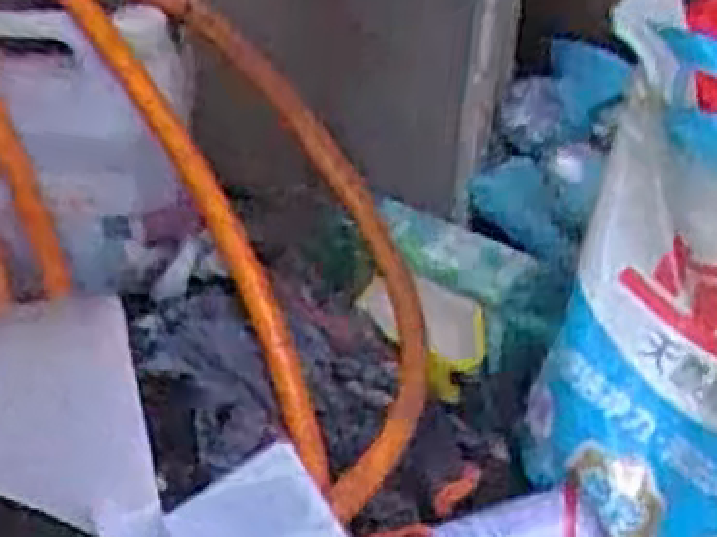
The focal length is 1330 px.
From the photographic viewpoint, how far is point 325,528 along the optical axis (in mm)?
676

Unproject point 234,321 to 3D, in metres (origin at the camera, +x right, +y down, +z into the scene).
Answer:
(-0.081, 0.035, 0.884)

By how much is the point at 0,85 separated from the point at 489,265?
38.8 cm

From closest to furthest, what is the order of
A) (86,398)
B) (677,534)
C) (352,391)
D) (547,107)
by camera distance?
(86,398)
(677,534)
(352,391)
(547,107)

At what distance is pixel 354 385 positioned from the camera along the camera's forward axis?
2.975ft

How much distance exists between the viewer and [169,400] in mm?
866

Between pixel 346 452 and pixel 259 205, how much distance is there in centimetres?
31.2

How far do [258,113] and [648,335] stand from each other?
367mm

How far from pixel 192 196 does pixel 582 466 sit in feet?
1.139

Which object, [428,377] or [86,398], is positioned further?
[428,377]

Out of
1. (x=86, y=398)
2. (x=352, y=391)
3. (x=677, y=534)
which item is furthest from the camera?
(x=352, y=391)

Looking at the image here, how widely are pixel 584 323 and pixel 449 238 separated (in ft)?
0.617

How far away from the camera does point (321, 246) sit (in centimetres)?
112.8

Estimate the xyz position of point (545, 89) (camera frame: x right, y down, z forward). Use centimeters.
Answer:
(15.2, -14.5, 108.0)

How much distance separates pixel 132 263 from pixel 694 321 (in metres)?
0.425

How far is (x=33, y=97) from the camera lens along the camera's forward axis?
1.011 m

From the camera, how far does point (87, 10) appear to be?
97.8 cm

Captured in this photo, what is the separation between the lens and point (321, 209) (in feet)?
3.591

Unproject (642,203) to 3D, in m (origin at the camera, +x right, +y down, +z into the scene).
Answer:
(0.169, -0.039, 0.786)

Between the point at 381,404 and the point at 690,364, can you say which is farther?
the point at 381,404

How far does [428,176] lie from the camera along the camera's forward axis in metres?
1.378

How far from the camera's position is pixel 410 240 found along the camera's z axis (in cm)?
101.9
